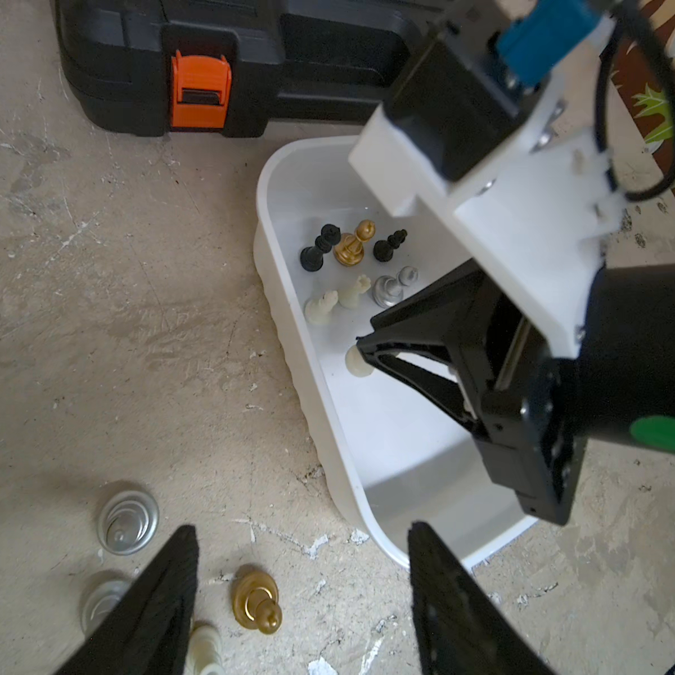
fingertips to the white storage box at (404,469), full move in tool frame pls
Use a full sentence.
Using the gripper's own axes, the move from the fingertips to the white storage box at (404,469) is 0.067 meters right, 0.112 meters down and 0.133 meters forward.
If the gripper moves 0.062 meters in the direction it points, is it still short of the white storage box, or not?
Yep
